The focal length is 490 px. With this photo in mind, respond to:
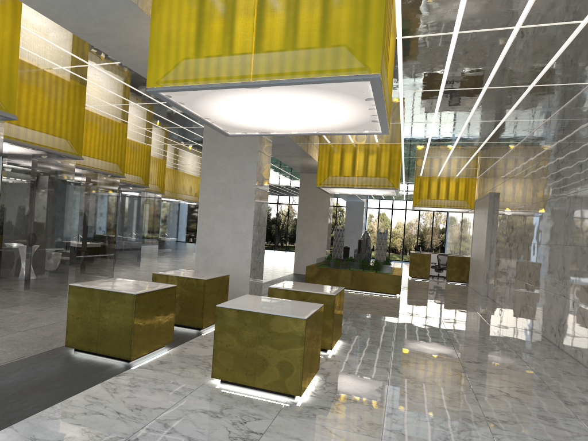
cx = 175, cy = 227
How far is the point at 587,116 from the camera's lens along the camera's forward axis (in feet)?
34.9

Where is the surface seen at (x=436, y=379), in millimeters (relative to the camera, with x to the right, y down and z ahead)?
(4343, 2516, 8148)

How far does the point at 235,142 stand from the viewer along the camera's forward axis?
1334 cm

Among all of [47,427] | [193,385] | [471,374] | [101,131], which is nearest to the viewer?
[47,427]

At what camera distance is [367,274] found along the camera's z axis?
1950 cm

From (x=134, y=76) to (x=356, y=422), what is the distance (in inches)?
371

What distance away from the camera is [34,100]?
1184 cm

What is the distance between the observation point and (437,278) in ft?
93.7

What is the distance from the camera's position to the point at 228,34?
21.1 ft

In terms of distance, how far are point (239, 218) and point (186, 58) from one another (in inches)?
278

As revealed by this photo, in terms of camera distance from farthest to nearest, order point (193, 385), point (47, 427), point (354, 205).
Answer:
point (354, 205) → point (193, 385) → point (47, 427)

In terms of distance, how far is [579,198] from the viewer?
1076cm

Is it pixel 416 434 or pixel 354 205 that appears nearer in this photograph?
pixel 416 434

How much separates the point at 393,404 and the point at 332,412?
1.09m

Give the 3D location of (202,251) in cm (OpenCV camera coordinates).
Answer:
(78, 65, 1368)

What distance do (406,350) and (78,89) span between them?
1022 centimetres

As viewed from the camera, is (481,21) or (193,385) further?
(481,21)

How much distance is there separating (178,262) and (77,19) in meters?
21.4

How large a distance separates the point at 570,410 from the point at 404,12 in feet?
21.1

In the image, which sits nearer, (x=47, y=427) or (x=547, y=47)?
(x=47, y=427)

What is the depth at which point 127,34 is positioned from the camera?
8126 millimetres

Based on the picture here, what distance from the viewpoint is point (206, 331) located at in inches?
418

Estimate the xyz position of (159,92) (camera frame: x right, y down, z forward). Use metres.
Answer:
(-0.21, -1.92, 6.96)
